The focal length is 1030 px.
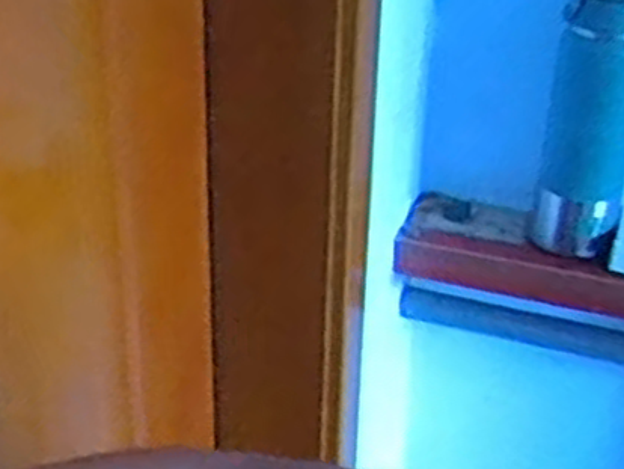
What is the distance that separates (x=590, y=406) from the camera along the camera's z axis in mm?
1099

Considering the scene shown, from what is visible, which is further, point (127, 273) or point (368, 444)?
point (368, 444)

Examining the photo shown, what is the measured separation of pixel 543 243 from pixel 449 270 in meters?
0.105

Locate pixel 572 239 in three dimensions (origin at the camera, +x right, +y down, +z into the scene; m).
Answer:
(0.253, 0.004, 1.010)

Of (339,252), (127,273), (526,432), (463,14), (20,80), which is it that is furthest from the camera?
(526,432)

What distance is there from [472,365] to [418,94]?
30.5 cm

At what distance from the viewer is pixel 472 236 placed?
1.054 meters

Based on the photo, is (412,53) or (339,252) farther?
(412,53)

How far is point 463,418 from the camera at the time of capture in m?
1.149

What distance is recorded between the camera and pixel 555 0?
94.5cm

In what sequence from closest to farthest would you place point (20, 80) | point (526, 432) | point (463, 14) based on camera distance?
point (20, 80) < point (463, 14) < point (526, 432)

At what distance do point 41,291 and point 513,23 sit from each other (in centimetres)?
52.1

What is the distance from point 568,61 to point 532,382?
0.351m

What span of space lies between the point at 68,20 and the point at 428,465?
758 mm

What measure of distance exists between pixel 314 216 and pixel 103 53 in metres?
0.240

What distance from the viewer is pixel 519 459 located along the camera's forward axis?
3.749ft

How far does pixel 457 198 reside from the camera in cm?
106.6

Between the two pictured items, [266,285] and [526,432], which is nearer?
[266,285]

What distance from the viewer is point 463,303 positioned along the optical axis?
1.097m

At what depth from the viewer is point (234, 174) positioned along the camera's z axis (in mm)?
799

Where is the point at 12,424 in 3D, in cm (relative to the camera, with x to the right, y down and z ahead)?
(-20.6, 13.1, 70.1)

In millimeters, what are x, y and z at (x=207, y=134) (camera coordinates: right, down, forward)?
(-80, -76, 779)

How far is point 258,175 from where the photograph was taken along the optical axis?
2.613 feet
